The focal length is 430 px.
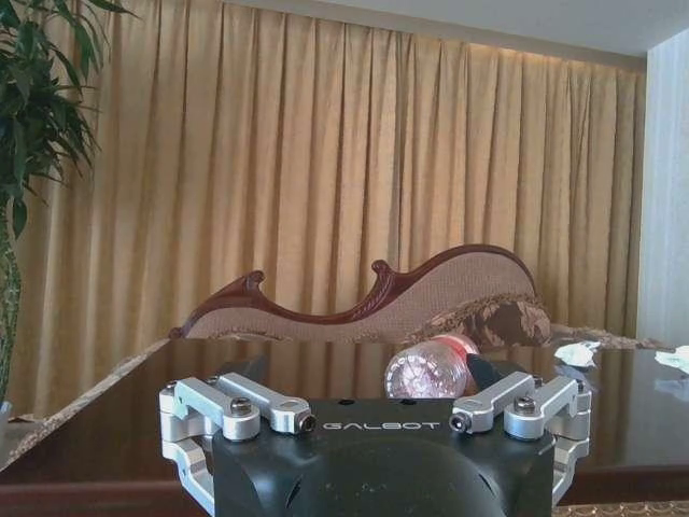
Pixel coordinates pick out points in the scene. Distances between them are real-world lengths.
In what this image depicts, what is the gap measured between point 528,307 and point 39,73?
2.13m

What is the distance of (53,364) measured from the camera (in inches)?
84.33

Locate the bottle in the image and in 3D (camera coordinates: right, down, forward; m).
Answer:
(432, 368), at (0.074, 0.090, 0.360)

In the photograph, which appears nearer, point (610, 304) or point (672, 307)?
point (672, 307)

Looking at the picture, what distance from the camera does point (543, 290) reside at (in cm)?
268.6

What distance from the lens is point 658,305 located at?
2.23 m

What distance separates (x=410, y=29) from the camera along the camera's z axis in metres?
2.50

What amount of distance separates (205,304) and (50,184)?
1127 millimetres

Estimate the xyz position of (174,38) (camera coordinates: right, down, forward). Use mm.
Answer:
(-925, -1222, 2282)

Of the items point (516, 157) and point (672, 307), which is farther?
point (516, 157)

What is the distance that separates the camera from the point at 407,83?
254.5 centimetres

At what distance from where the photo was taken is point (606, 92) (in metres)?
2.82

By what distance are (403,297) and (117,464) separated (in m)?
1.74

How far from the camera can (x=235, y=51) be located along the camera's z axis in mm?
2344

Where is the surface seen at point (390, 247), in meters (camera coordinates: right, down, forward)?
(0.259, -0.094, 2.458)

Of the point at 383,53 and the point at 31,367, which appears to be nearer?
the point at 31,367

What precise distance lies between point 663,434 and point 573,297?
2.71 m

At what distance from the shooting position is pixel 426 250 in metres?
2.58
